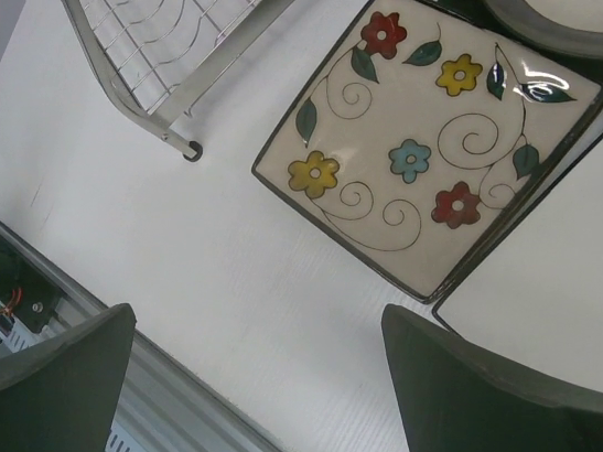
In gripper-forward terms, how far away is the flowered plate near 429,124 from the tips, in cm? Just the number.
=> 25.1
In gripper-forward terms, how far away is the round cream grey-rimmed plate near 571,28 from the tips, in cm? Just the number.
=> 26.3
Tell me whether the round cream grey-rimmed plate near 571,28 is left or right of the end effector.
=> right
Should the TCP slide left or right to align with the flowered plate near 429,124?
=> right
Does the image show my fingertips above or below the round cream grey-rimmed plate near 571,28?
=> below
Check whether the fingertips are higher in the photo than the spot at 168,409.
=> yes
